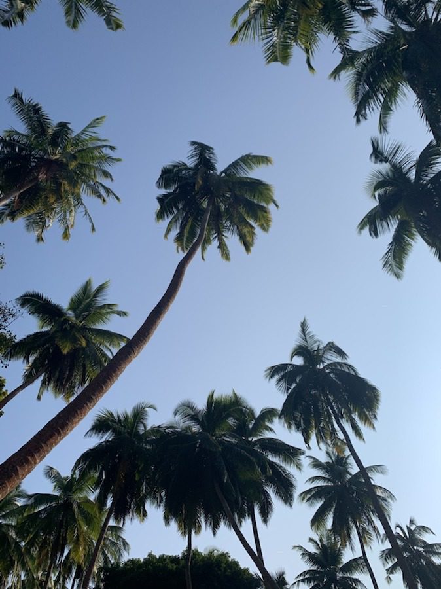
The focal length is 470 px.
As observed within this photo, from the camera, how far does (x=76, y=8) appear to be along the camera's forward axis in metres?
17.5

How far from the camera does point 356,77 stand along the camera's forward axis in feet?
56.1

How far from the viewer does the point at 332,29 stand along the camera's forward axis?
15.8m

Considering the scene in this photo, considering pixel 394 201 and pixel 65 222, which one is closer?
pixel 394 201

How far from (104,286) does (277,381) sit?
46.4ft

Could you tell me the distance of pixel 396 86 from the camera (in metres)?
16.8

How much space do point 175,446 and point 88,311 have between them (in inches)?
447

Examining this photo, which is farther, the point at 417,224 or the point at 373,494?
the point at 373,494

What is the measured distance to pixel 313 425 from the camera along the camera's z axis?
29984 millimetres

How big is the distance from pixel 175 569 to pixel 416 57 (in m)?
34.2

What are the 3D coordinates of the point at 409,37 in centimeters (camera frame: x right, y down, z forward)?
(608, -827, 1515)

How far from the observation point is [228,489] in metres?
26.3

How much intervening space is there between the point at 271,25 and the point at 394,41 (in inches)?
164

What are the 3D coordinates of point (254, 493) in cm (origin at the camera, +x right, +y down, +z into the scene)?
(190, 1125, 2655)

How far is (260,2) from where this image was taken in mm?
14945

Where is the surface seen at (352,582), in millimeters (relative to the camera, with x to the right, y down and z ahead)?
(10503, 22795, 37281)

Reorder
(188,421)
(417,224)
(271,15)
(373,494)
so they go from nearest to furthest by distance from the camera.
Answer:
(271,15) → (417,224) → (373,494) → (188,421)

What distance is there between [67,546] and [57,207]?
20.8 meters

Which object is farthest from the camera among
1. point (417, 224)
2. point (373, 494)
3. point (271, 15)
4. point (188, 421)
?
point (188, 421)

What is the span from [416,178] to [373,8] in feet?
23.8

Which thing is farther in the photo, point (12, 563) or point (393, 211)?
point (12, 563)

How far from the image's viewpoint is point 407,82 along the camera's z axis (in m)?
16.3

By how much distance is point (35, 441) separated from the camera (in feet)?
29.2
